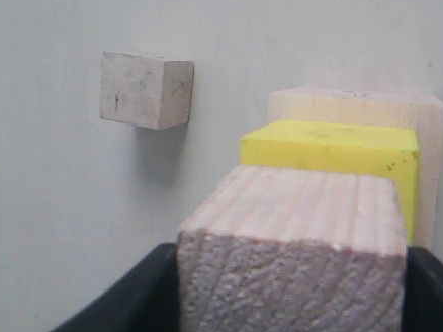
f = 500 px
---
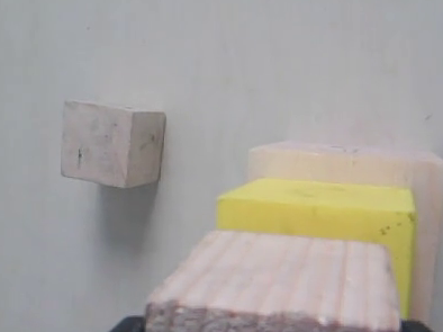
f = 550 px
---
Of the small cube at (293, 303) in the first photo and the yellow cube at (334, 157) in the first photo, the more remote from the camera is the yellow cube.
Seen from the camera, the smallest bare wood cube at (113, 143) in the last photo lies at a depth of 28.1 cm.
